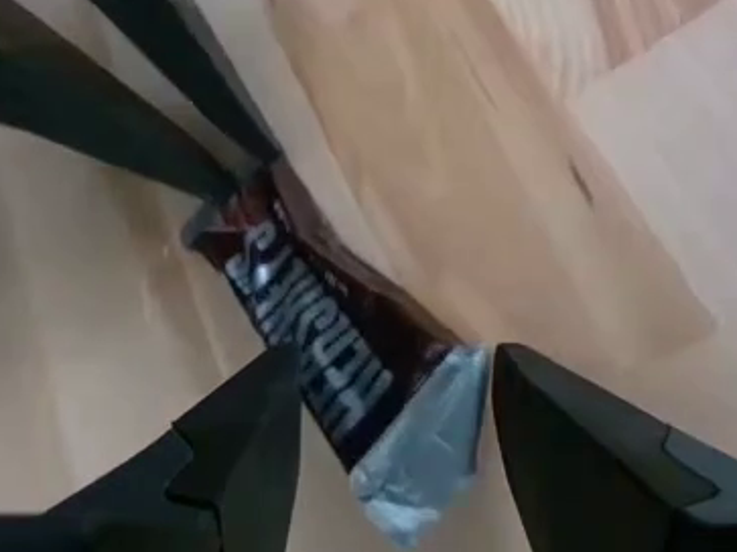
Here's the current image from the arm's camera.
camera-to-pixel (132, 248) distance (cm):
15.9
distance from pixel (39, 260) to pixel (534, 264) (cm):
12.8
pixel (534, 264) depth (from camera) (cm):
11.9
